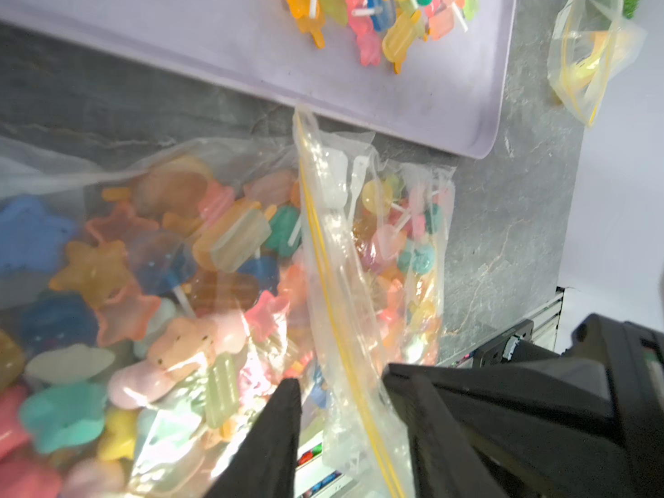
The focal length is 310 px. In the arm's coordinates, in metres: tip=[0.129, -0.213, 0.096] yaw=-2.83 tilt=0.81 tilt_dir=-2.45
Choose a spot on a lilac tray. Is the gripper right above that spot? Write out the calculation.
Lilac tray: pixel (172, 12)
Going straight down, the gripper lands at: (261, 329)
Offset right in the picture ≈ -0.016 m
Offset up in the picture ≈ 0.119 m
Picture right, in the arm's axes = (cos(yaw), sin(yaw)) = (cos(-2.83), sin(-2.83)) = (-0.952, -0.307)
Picture up, in the arm's axes = (-sin(yaw), cos(yaw)) = (0.307, -0.952)
Move = offset right × picture right + offset up × picture up = -0.016 × (-0.952, -0.307) + 0.119 × (0.307, -0.952) = (0.052, -0.108) m
Target = tip + move = (0.129, -0.213) + (0.052, -0.108) = (0.181, -0.321) m
Length of the move = √(0.052² + (-0.108)²) = 0.120 m
Lined up (within 0.02 m)? 0.120 ≥ 0.02, so no
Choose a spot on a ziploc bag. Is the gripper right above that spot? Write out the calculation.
Ziploc bag: pixel (595, 45)
Going straight down, the gripper lands at: (261, 329)
Offset right in the picture ≈ 0.404 m
Offset up in the picture ≈ 0.185 m
Picture right, in the arm's axes = (cos(yaw), sin(yaw)) = (cos(-2.83), sin(-2.83)) = (-0.952, -0.307)
Picture up, in the arm's axes = (-sin(yaw), cos(yaw)) = (0.307, -0.952)
Move = offset right × picture right + offset up × picture up = 0.404 × (-0.952, -0.307) + 0.185 × (0.307, -0.952) = (-0.328, -0.300) m
Target = tip + move = (0.129, -0.213) + (-0.328, -0.300) = (-0.199, -0.513) m
Length of the move = √((-0.328)² + (-0.300)²) = 0.445 m
Lined up (within 0.02 m)? 0.445 ≥ 0.02, so no
